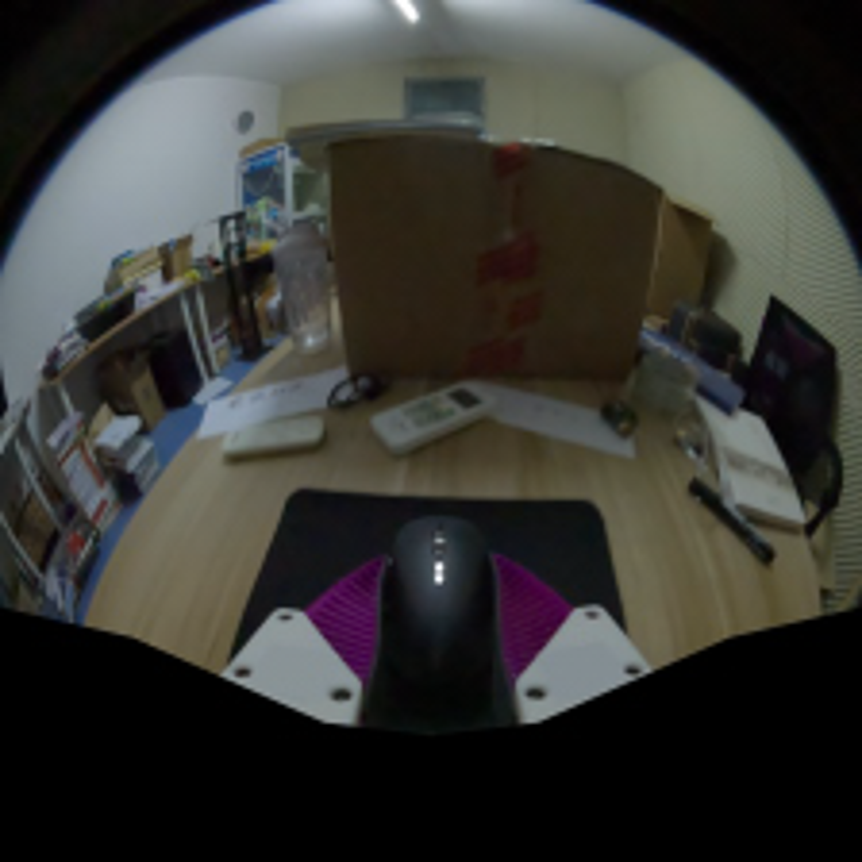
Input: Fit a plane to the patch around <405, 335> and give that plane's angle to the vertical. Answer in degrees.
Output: approx. 3 deg
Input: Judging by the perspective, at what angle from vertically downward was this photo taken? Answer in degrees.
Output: approx. 52 deg
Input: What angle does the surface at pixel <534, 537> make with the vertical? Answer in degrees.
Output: approx. 88 deg
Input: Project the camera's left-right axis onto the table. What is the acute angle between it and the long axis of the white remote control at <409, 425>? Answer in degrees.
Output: approx. 33 deg
